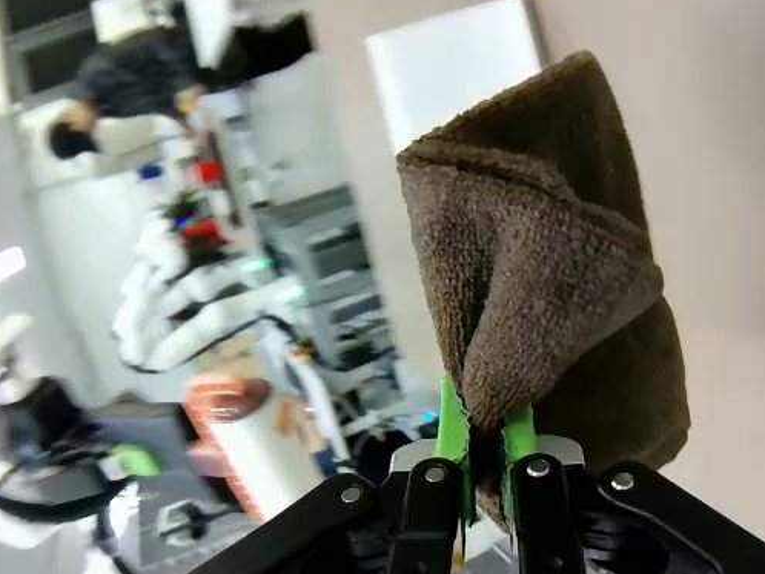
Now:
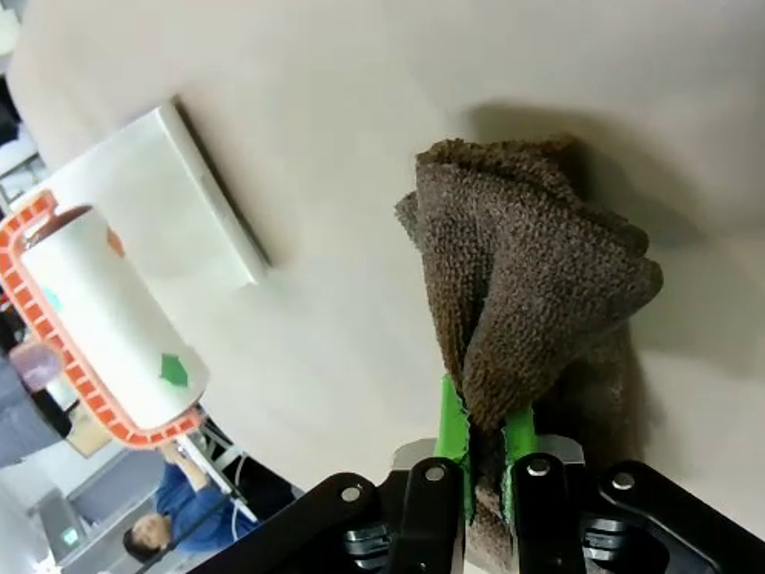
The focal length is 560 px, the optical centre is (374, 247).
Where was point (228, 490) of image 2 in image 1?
[344, 458]
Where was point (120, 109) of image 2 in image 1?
[456, 9]
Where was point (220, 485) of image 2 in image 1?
[337, 453]
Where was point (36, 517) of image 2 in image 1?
hidden
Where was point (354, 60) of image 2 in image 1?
out of view
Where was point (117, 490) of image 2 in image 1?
hidden
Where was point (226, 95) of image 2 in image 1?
out of view
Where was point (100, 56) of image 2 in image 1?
out of view
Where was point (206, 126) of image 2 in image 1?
[546, 17]
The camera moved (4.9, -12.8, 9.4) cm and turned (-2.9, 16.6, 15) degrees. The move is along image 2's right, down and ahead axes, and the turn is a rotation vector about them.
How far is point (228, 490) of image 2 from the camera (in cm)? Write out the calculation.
Match in image 1: (344, 458)
Lens distortion: too large to triangulate
Depth by eye ≈ 205.7 cm
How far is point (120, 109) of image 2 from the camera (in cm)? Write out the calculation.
Match in image 1: (456, 9)
Lens distortion: too large to triangulate
Depth by eye ≈ 32.7 cm
